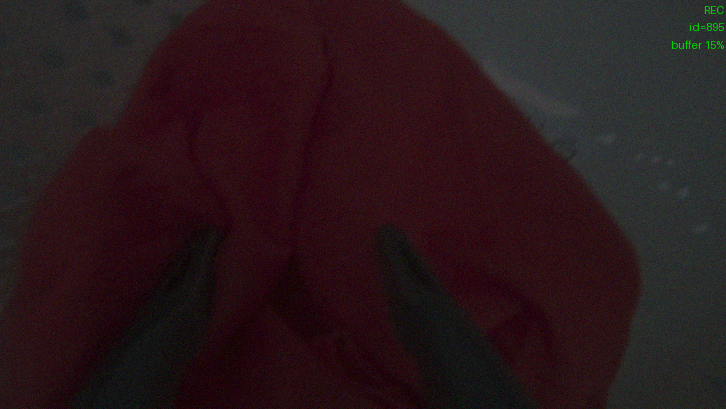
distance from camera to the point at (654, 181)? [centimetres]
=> about 14.6 centimetres
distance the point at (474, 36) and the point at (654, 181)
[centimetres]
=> about 8.1 centimetres
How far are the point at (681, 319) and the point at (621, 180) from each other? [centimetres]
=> about 4.9 centimetres
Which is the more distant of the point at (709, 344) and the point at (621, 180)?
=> the point at (621, 180)
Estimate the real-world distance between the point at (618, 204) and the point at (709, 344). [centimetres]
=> about 5.0 centimetres
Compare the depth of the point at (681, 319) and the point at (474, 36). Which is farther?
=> the point at (474, 36)
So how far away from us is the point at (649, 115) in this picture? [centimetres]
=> about 15.0 centimetres
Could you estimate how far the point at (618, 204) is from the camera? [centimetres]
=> about 14.8 centimetres
